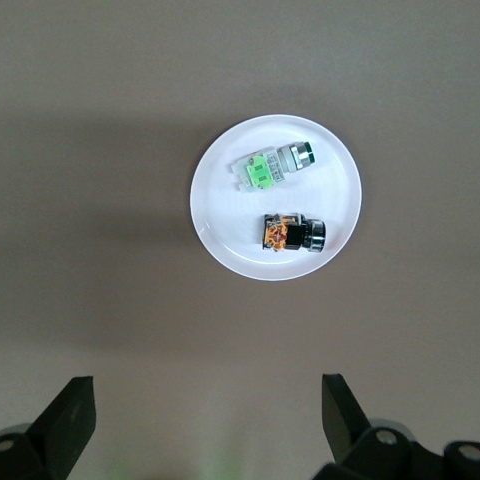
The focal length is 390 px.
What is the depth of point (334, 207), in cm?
42.8
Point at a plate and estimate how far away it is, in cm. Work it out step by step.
Pixel: (223, 200)
Endpoints: (190, 198), (361, 198)
Size in pixels = 361 - 190 = 171 px
Actual size ≈ 18.3 cm
Distance from the camera = focal length * actual size / size in pixels = 390 * 18.3 / 171 = 41.7 cm
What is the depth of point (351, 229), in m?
0.42
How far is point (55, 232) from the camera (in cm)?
45.0
